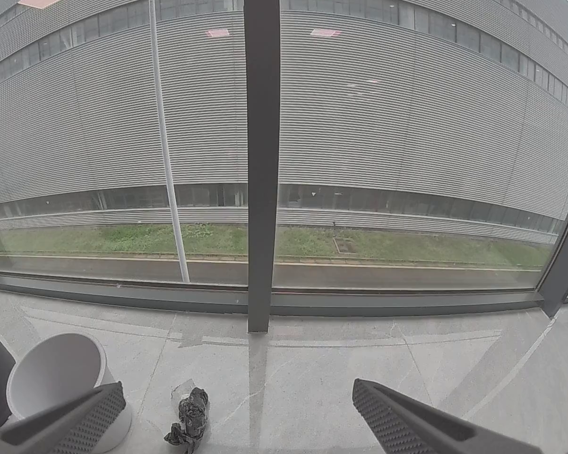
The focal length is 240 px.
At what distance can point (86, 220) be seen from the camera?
69.0cm

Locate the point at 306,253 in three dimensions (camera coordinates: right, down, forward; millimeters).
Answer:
(75, 86, 815)

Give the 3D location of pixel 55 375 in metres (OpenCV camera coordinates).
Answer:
(-0.518, 0.334, 0.344)

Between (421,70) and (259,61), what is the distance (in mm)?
461

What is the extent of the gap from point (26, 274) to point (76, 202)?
1.960 ft

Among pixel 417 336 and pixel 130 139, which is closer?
pixel 130 139

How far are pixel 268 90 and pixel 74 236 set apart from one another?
0.84m

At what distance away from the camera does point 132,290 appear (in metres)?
0.78

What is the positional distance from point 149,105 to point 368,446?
103.1 cm

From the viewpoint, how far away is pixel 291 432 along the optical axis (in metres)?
0.46

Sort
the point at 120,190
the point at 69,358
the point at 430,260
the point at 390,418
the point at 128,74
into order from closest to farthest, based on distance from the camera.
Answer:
the point at 390,418 → the point at 69,358 → the point at 128,74 → the point at 120,190 → the point at 430,260

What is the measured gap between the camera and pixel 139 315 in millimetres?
732

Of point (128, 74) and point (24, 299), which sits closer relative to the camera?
point (128, 74)

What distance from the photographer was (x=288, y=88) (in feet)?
1.97

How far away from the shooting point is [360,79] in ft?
1.97

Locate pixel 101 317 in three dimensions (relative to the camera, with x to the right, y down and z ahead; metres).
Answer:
(-0.656, 0.317, 0.691)

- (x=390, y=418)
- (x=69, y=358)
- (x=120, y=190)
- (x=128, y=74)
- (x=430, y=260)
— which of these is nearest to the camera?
(x=390, y=418)

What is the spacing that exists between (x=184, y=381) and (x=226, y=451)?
228mm

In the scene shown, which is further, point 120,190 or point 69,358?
point 120,190

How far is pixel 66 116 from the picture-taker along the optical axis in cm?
54.1

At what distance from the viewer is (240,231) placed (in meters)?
0.76

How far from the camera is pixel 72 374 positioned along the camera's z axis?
37.9 cm

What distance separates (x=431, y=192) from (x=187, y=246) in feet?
2.66
